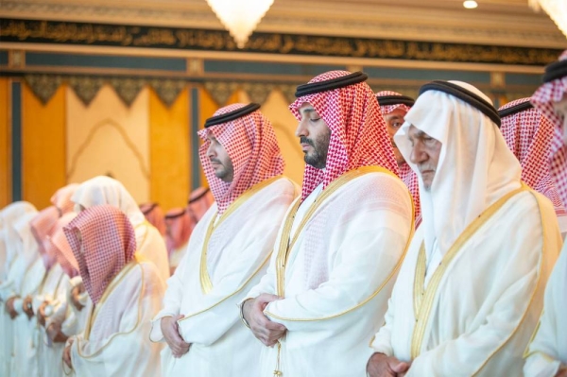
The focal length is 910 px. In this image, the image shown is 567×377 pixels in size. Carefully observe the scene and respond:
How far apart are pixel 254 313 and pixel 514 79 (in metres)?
8.75

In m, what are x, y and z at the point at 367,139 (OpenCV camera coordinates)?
(0.31, -0.18, 3.38)

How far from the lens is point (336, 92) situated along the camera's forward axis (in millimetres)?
3365

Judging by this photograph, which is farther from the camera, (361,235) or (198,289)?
(198,289)

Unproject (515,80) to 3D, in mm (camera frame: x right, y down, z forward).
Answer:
(2885, -1339, 11320)

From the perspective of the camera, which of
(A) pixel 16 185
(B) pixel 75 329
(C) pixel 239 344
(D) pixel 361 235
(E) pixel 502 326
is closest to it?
(E) pixel 502 326

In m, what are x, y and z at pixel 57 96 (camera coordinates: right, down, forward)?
(-2.48, -1.01, 9.98)

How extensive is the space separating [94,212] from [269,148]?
1066 millimetres

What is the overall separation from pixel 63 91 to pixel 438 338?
26.7 ft

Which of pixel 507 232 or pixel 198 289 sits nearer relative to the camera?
pixel 507 232

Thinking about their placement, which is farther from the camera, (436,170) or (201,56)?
(201,56)

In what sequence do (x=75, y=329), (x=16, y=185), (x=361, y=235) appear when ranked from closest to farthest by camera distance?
(x=361, y=235) → (x=75, y=329) → (x=16, y=185)

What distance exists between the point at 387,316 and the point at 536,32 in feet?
30.2

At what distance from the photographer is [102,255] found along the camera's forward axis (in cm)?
459

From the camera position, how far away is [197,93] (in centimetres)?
1032

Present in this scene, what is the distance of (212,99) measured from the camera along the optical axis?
10.4m

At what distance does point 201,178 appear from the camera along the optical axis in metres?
10.3

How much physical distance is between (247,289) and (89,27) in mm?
6781

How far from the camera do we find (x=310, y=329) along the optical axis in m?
3.10

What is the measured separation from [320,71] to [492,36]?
2.30 meters

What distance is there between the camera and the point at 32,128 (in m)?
9.93

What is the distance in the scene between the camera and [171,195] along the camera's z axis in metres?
10.2

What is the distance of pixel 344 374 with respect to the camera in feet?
10.1
